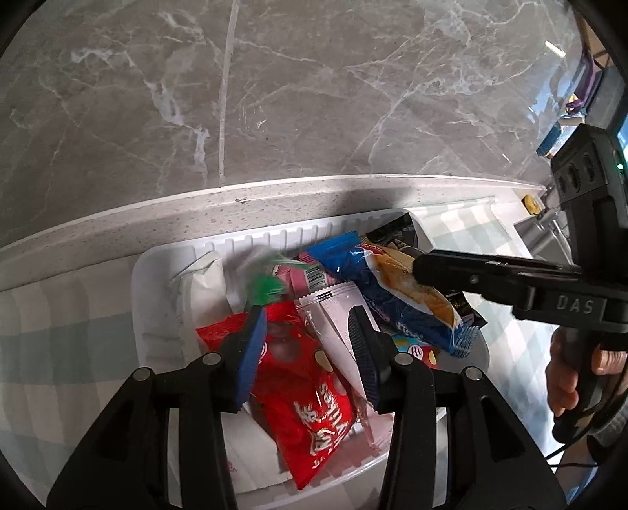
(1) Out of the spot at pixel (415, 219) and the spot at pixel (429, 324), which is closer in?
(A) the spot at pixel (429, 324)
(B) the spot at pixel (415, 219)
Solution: (A) the spot at pixel (429, 324)
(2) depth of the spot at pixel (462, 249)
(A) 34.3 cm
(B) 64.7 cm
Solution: (A) 34.3 cm
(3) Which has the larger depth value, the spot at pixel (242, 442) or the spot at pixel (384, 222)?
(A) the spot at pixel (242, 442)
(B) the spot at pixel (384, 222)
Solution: (B) the spot at pixel (384, 222)
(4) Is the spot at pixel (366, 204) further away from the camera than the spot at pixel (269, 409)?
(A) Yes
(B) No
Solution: (A) Yes
